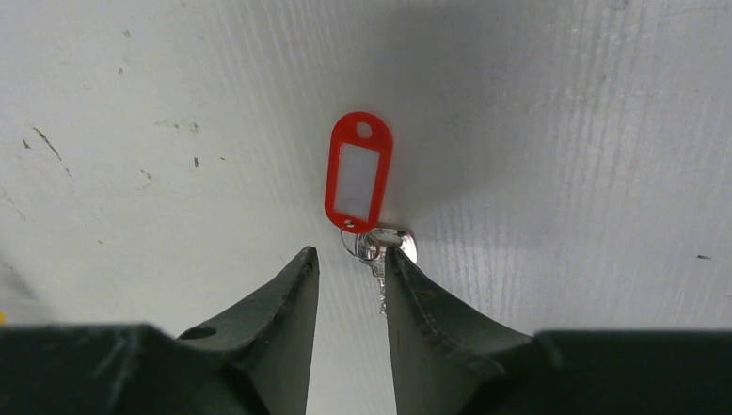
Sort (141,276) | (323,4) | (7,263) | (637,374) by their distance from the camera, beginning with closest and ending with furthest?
(637,374)
(323,4)
(141,276)
(7,263)

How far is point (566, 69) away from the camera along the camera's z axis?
108mm

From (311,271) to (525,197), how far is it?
7.2 cm

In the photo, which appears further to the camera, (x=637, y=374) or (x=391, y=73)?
(x=391, y=73)

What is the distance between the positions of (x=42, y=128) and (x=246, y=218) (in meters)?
0.106

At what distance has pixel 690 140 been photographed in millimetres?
109

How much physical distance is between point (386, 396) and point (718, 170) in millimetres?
178

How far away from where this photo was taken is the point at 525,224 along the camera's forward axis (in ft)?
0.451

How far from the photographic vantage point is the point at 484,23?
4.23 inches

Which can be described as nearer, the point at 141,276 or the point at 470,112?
the point at 470,112

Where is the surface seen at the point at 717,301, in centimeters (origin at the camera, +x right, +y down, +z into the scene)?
(11.3, 3.0, 13.4)

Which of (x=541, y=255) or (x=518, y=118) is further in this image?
(x=541, y=255)

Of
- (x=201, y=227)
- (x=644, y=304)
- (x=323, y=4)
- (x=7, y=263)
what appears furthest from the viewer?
(x=7, y=263)

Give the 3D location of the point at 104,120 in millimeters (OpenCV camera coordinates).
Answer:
(-111, -37, 167)

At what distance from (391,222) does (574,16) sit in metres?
0.086

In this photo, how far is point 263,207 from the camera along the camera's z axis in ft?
0.551

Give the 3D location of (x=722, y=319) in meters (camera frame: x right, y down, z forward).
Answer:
(0.117, 0.037, 0.137)

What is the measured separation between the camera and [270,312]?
8.4cm

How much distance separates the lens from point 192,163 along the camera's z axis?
6.53 inches

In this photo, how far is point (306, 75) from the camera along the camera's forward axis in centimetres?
13.0

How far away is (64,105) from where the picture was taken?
0.169 metres

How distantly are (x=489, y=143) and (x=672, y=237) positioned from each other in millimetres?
63

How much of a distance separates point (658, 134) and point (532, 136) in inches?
1.24
